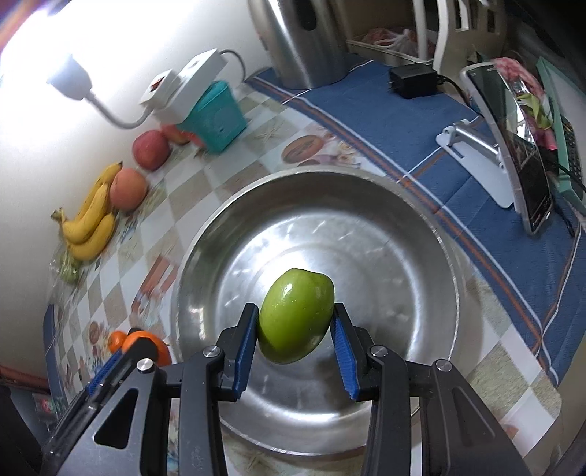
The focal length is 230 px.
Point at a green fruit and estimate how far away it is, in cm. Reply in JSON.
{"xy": [297, 306], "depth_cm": 9.9}
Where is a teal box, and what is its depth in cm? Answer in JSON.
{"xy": [216, 119], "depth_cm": 23.9}
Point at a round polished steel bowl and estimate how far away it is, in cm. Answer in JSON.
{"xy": [348, 225], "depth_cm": 18.3}
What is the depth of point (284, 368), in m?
0.162
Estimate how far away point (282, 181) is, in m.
0.189
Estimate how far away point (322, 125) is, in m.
0.241
